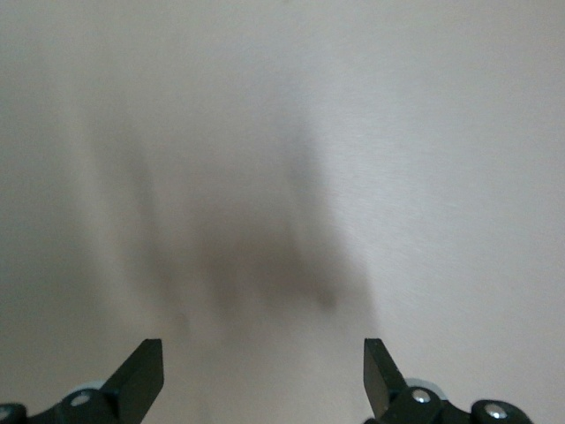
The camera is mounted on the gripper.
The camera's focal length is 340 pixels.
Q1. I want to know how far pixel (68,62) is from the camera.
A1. 197 mm.

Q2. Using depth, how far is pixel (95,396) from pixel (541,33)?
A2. 262 mm.

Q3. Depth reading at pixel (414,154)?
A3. 192 mm.

